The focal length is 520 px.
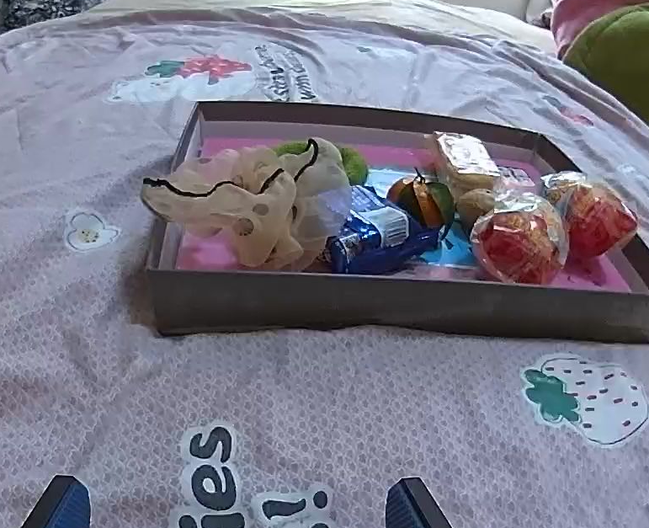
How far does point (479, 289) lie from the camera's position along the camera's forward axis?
0.782 feet

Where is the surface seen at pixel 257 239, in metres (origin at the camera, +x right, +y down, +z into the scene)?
(-0.030, -0.011, 0.231)

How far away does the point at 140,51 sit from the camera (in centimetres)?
59.6

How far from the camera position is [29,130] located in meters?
0.395

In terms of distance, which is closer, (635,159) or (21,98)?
(21,98)

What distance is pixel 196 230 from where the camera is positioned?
232 millimetres

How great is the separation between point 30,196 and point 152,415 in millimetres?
205

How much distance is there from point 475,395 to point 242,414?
9.9 cm

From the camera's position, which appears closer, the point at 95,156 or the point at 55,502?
the point at 55,502

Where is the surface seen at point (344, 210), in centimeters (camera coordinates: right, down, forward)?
(1.1, -2.8, 26.9)

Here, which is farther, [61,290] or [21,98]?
[21,98]

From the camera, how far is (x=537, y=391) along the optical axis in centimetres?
21.9

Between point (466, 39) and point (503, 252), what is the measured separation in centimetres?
71.3

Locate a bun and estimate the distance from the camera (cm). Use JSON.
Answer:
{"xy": [462, 159], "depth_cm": 35.8}

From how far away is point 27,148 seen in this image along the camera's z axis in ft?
1.203

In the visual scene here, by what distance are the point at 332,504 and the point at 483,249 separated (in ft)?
0.517

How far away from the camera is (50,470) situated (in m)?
0.156

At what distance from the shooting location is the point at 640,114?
690 millimetres
